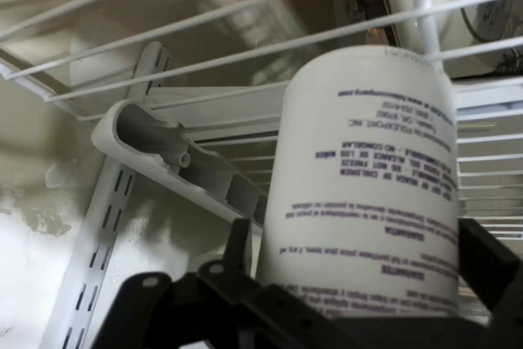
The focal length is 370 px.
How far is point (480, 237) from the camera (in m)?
0.137
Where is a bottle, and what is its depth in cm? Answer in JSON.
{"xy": [366, 167], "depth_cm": 12.6}
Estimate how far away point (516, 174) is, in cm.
23.7
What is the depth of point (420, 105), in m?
0.138
